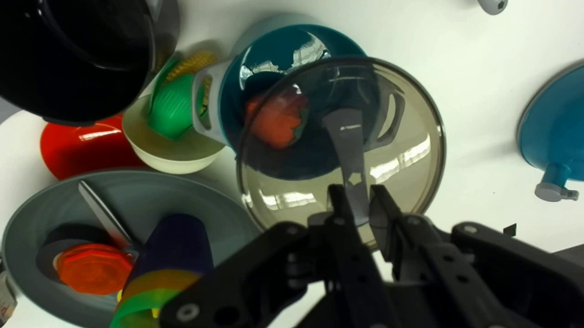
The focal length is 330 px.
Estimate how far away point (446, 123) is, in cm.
34.8
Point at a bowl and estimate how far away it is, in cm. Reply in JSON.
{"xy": [183, 156], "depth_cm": 25.2}
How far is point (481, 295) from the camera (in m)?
0.080
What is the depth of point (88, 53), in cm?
26.0
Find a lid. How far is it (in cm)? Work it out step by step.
Pixel: (367, 131)
Edge pixels: (245, 130), (443, 165)
Apparent size = sqrt((443 - 245)^2 + (165 - 130)^2) = 201 px
Real size: about 11.5 cm
Distance = focal length * real size / apparent size = 330 * 11.5 / 201 = 18.9 cm
